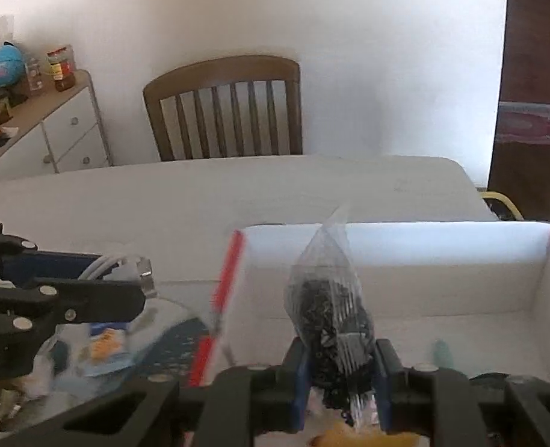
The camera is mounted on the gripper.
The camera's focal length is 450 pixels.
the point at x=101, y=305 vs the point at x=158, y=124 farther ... The point at x=158, y=124
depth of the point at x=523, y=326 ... 371 mm
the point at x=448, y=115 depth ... 1270 mm
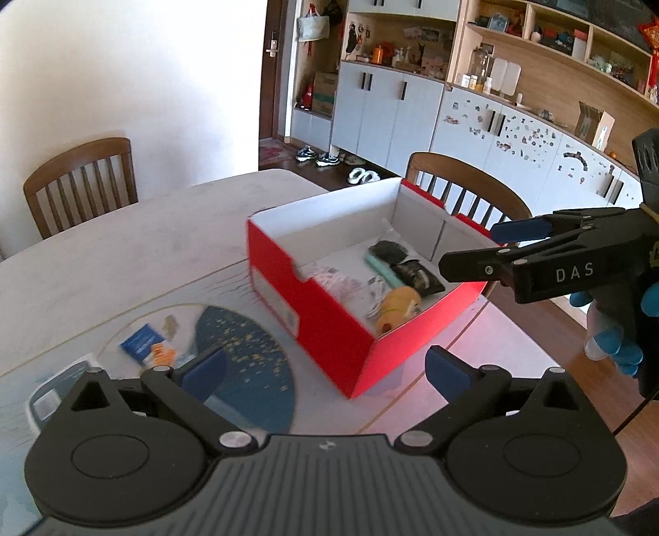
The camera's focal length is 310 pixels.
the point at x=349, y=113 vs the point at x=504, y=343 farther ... The point at x=349, y=113
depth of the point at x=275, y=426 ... 273 mm
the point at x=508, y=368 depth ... 347 mm
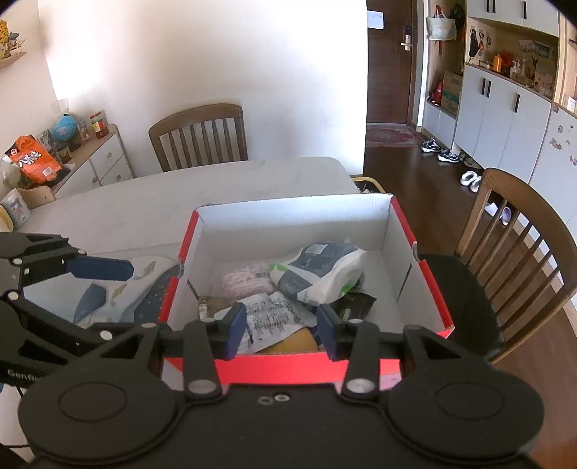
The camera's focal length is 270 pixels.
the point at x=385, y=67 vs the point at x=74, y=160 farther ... The point at x=385, y=67
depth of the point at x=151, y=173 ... 1335 mm
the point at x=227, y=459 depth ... 35 mm
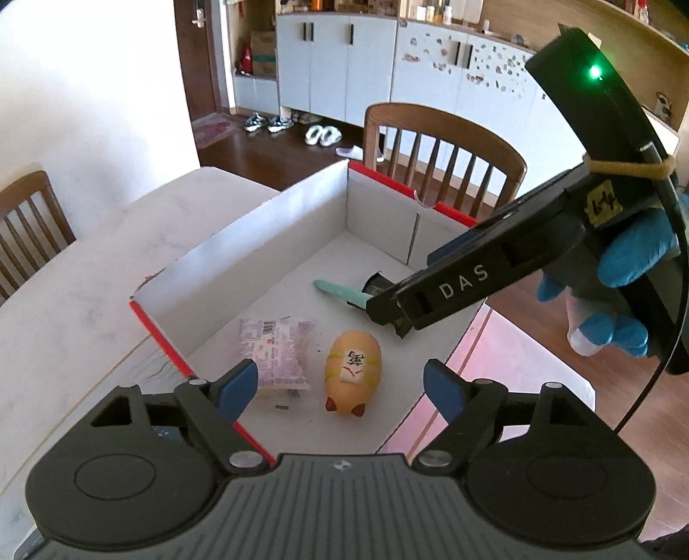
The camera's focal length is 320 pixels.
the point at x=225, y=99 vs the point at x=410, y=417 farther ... The point at x=225, y=99
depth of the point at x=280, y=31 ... 1755 mm
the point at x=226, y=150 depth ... 2121 mm
